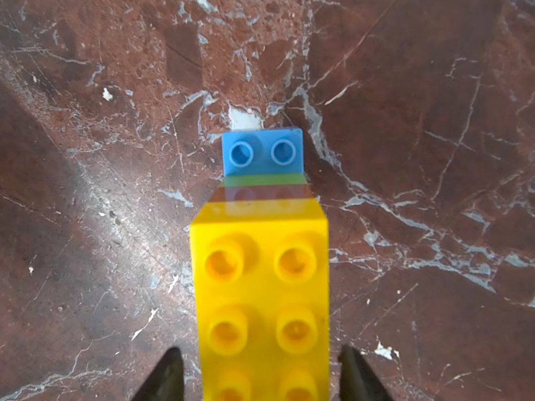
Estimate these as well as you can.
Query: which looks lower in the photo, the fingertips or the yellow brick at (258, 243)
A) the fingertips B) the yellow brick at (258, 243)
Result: A) the fingertips
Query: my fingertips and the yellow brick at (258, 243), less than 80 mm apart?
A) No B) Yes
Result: B) Yes
